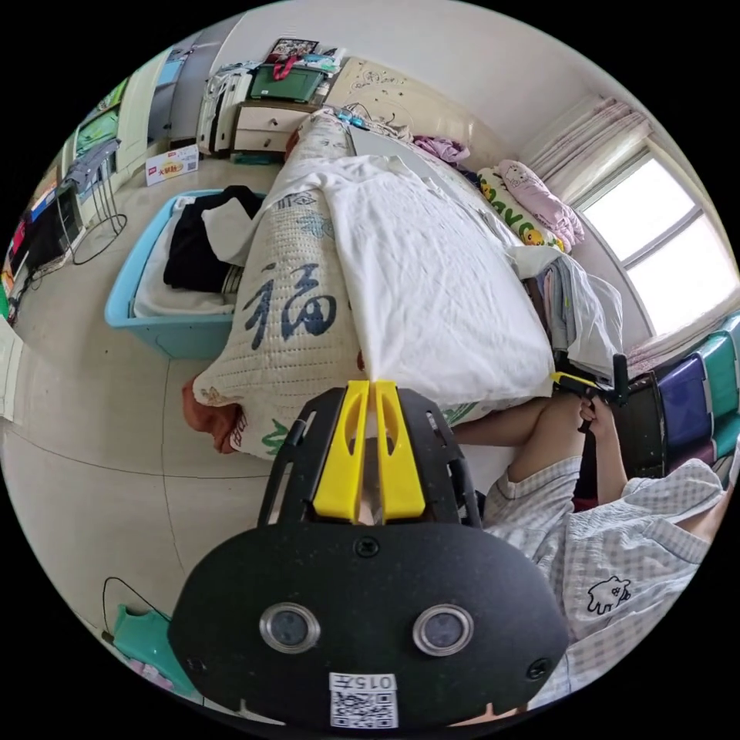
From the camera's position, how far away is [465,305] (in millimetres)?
311

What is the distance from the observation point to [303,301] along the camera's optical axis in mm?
206

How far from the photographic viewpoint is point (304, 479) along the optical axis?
6.8 cm

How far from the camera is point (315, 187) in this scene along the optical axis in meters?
0.298

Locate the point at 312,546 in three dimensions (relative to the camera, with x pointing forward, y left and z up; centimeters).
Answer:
(4.5, 1.6, -4.4)

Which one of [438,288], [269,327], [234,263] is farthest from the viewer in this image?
[234,263]

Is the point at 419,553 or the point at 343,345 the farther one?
the point at 343,345

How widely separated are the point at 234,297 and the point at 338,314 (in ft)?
1.349

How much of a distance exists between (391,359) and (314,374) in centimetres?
7.7

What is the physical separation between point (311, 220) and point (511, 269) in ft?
1.936

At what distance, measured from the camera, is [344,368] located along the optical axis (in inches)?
8.19

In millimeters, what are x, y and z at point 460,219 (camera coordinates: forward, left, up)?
(519, -266, 475)

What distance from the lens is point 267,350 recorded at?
0.627ft

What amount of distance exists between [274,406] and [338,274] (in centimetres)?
16.2

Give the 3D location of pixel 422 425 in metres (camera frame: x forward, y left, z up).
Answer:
(0.091, -0.022, -0.021)

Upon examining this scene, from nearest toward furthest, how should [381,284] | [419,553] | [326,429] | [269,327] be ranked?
[419,553], [326,429], [269,327], [381,284]

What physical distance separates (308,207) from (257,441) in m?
0.362

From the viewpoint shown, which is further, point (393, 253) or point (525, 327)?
point (525, 327)

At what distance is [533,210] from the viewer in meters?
0.985

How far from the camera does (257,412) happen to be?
0.739 feet

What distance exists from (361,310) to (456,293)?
0.189 meters

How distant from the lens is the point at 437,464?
7.3cm

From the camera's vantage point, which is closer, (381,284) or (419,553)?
(419,553)
